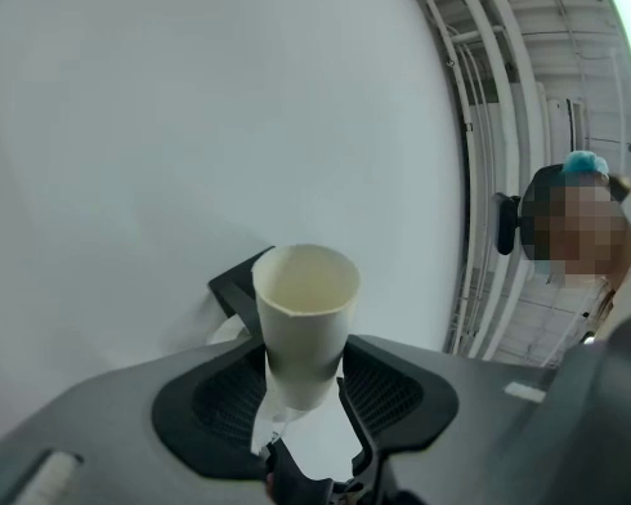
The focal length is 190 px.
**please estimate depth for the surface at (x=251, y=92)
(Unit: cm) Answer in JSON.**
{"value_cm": 21.3}

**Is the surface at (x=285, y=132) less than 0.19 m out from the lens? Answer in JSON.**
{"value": false}

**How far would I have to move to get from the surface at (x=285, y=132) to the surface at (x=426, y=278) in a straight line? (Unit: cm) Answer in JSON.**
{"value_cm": 86.0}

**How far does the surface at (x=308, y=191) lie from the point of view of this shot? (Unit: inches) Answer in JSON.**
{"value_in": 12.0}

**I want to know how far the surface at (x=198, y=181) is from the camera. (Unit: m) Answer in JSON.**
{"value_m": 0.199}

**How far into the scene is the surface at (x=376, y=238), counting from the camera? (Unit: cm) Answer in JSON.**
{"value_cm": 46.8}

